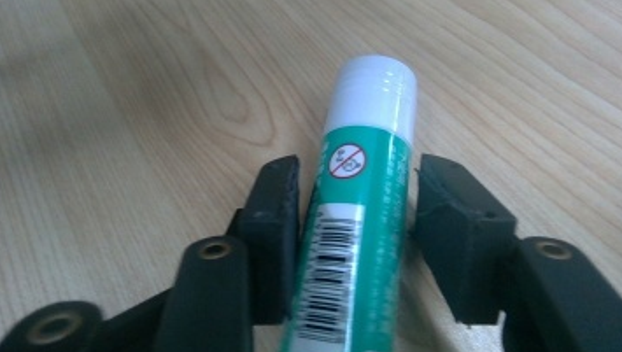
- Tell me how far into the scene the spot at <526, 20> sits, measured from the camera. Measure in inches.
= 5.7
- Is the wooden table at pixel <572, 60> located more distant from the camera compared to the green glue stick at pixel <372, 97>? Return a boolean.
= true
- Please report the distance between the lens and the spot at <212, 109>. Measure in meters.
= 0.134
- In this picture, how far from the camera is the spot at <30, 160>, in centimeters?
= 13.0
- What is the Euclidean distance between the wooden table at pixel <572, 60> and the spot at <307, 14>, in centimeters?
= 10.2
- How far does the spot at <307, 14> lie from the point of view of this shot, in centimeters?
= 15.4
